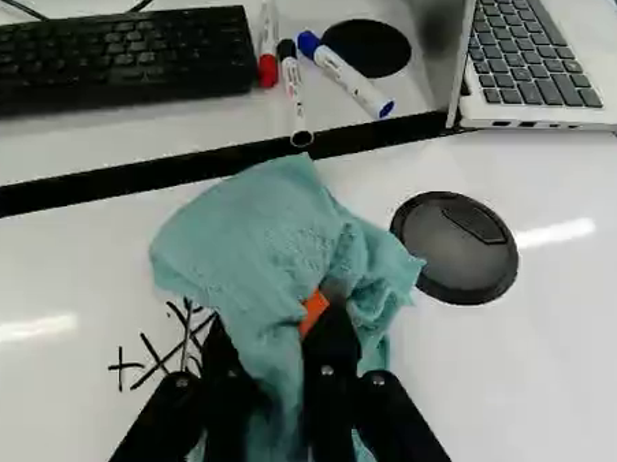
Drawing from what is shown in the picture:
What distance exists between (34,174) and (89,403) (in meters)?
0.185

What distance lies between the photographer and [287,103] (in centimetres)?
27.9

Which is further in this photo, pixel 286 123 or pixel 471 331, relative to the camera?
pixel 286 123

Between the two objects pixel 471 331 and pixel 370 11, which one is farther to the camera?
pixel 370 11

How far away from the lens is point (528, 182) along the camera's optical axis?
0.278 m

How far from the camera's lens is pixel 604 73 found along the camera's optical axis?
32.4cm

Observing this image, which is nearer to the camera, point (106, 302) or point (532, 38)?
point (106, 302)

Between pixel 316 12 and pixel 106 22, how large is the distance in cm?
21.3

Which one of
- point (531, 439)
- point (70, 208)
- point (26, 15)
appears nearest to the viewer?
point (531, 439)

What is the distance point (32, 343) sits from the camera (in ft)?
0.618

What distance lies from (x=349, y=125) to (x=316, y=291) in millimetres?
197

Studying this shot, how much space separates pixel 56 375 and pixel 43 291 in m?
0.059

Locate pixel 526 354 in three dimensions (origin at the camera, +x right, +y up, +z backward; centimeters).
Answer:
(13.4, -7.7, -21.3)

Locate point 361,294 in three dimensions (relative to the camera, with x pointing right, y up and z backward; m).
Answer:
(0.023, -0.028, -0.148)

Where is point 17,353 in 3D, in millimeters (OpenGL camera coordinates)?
(-184, -77, -185)

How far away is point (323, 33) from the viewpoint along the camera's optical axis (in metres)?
0.343

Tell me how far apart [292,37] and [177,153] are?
17.8 centimetres

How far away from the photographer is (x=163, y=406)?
4.21 inches

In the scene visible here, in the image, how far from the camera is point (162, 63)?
27.2cm

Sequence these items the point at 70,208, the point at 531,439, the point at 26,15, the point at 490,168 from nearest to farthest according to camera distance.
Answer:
the point at 531,439 < the point at 70,208 < the point at 490,168 < the point at 26,15

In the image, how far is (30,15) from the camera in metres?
0.331

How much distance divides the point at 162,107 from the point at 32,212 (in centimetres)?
13.6

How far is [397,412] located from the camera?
0.366ft
